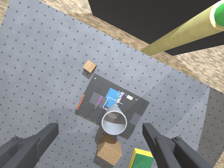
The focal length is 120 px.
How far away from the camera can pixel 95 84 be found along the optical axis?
397mm

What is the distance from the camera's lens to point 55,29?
15.37 inches

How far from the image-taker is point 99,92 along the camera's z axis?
400 mm

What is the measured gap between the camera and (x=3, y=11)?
1.187 m

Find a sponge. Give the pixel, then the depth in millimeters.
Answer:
[140, 159], 410 millimeters

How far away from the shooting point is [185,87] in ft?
1.373

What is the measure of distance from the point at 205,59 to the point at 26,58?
1532mm

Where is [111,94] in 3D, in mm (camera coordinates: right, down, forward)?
(-3, 35, 401)

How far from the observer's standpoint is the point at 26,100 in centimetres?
41.7

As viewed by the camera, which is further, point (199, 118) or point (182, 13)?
point (182, 13)

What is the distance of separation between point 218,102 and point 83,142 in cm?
49.8

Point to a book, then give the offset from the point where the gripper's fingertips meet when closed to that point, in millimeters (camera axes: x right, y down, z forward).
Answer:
[108,97], offset (0, -5, 270)

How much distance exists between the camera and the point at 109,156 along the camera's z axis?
0.374 metres

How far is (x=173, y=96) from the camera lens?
1.383 feet

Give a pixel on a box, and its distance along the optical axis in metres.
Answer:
[109,149], 0.371 metres

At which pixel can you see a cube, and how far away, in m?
(89, 66), 0.377 m

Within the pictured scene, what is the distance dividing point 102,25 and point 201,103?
110.1cm

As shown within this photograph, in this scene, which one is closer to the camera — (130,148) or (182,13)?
(130,148)

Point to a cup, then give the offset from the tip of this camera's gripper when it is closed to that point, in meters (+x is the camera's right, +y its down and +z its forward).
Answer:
(114, 121), offset (0.020, 0.071, 0.261)

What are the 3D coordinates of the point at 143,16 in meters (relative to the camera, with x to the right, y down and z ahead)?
(0.205, -0.439, 0.792)

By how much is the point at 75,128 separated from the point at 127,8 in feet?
2.552
